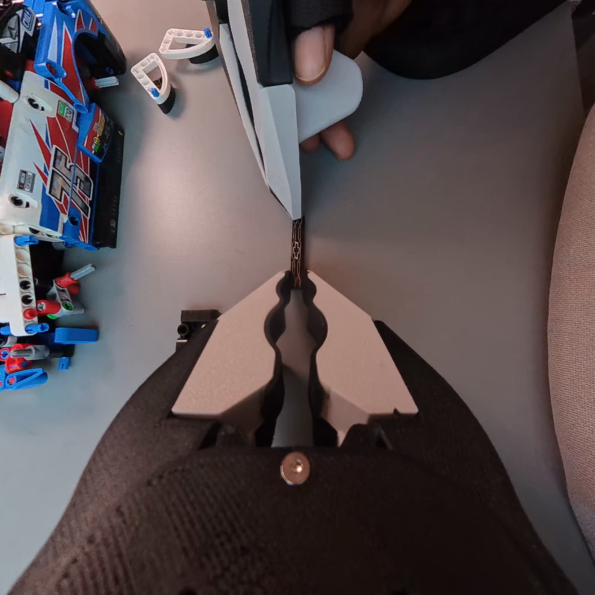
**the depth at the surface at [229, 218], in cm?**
17.0cm

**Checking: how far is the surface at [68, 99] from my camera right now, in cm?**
16.2cm

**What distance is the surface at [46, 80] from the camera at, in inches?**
6.0in

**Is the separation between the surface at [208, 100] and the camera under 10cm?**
no

